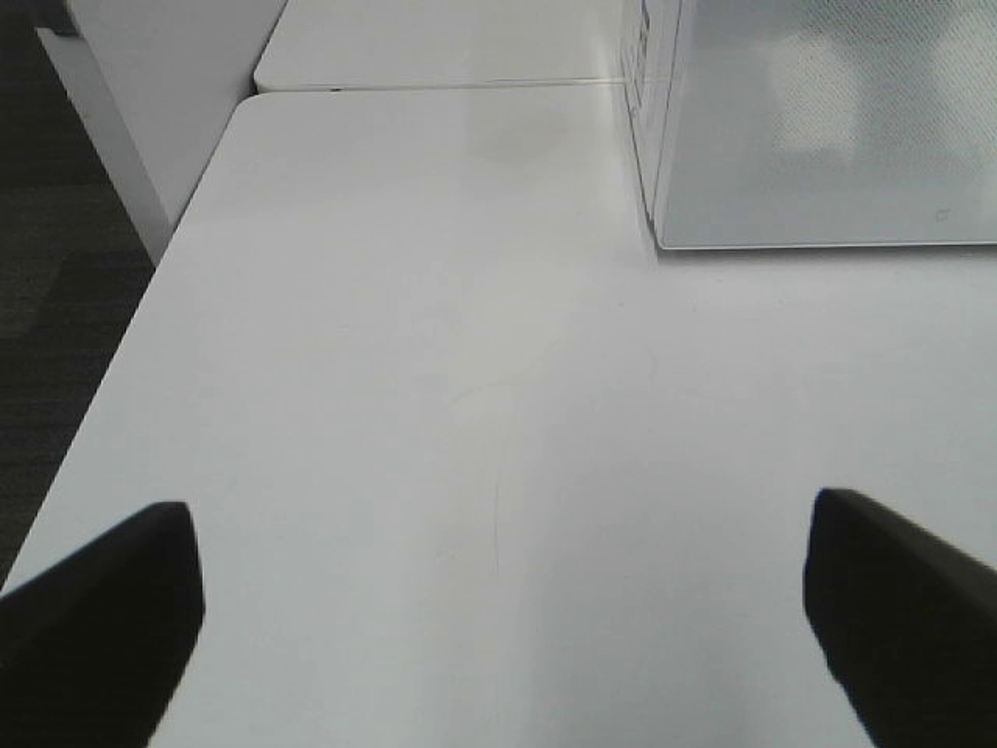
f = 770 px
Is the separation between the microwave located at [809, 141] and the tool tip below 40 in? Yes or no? Yes.
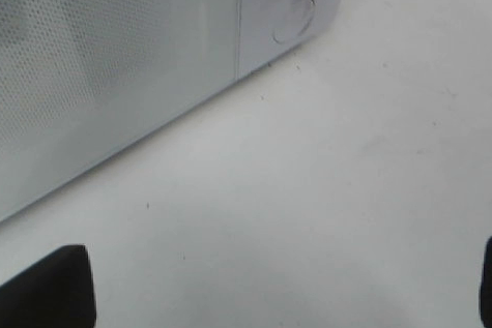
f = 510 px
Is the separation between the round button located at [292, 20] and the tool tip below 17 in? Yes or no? Yes.
